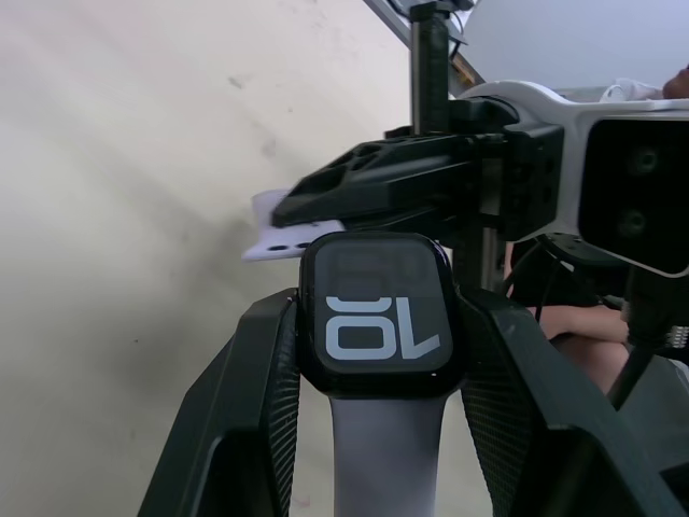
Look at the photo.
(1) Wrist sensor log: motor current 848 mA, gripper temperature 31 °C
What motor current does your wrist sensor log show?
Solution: The motor current shown is 848 mA.
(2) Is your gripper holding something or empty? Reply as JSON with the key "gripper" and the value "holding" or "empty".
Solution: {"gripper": "holding"}
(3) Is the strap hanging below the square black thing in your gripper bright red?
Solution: No, the strap is a pale greyish lavender, not bright red.
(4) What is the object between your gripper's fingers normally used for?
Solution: Telling the time
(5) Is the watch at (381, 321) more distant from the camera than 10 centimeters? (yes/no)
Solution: no
